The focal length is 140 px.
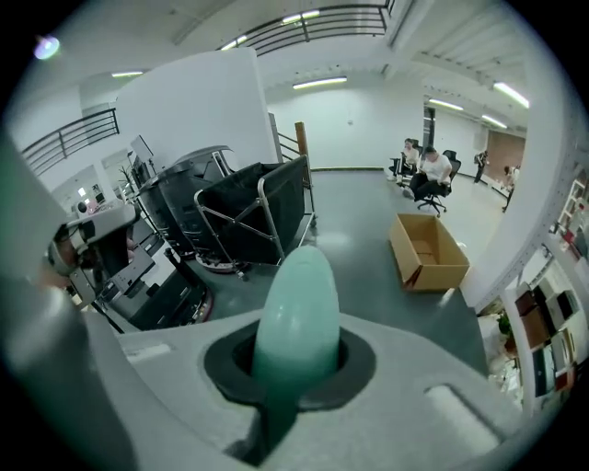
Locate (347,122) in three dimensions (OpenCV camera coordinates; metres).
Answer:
(1.284, -2.861, 2.780)

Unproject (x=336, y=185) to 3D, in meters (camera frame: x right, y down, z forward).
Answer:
(0.808, -1.038, 2.627)

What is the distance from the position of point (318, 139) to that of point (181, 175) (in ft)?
11.868

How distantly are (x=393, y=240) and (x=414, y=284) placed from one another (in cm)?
46.2

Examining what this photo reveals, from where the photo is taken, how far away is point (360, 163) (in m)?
3.305

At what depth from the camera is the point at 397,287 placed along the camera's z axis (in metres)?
0.857

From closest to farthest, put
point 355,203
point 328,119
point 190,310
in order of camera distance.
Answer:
point 190,310 < point 355,203 < point 328,119

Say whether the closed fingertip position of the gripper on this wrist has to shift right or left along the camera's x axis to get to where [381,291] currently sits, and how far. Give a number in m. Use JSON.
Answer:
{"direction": "right", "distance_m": 0.618}

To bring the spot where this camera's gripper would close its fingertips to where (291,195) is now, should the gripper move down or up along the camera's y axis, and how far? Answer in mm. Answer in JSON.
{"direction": "up", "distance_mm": 344}

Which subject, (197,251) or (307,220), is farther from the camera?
(307,220)

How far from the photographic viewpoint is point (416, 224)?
1.041 metres

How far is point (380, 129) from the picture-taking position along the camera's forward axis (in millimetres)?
2597

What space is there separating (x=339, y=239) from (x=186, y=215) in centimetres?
139.0

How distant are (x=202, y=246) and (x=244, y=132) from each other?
1.193 meters

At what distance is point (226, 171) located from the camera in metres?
1.023

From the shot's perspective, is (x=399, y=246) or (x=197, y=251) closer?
(x=399, y=246)

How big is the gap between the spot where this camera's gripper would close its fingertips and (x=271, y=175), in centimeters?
64.2

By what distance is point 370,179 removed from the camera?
273.6cm

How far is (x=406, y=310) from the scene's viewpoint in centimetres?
71.4

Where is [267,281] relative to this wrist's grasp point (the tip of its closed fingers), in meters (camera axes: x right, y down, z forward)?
(-0.234, 0.318, 1.028)

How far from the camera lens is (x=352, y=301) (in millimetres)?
863

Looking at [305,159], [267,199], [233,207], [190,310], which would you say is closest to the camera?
[267,199]

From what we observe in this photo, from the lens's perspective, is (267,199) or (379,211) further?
(379,211)

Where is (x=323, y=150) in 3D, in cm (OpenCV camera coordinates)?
(75.3, -237.8, 340.9)

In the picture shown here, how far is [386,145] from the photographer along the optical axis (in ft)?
9.128

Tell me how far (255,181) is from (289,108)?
10.941 feet

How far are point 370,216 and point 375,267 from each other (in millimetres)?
818
